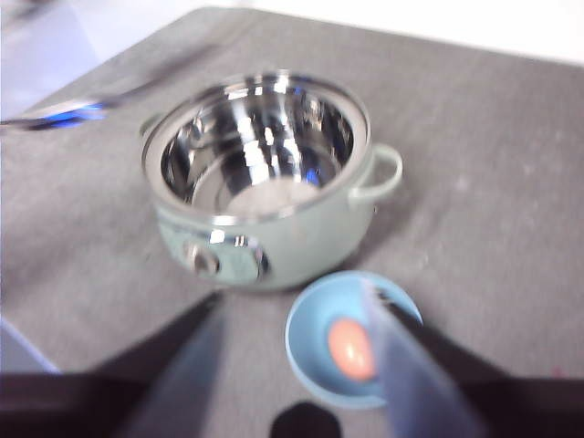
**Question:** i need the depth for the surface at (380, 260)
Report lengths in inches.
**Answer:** It's roughly 18.4 in from the lens.

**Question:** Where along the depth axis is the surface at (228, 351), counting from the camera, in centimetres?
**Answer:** 41.8 cm.

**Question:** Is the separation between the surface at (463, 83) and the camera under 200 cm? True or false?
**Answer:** true

